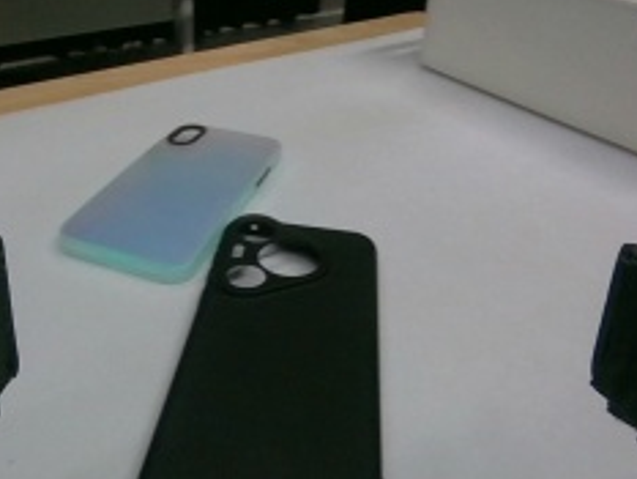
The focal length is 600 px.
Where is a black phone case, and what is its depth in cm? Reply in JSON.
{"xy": [263, 463], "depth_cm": 19.3}
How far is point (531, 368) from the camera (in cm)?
24.6
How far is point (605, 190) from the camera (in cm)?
36.9
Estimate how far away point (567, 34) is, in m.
0.415
